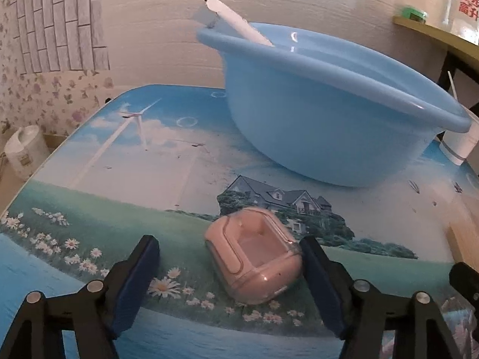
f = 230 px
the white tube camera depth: 0.14 m
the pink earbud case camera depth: 0.10 m
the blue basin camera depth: 0.11 m
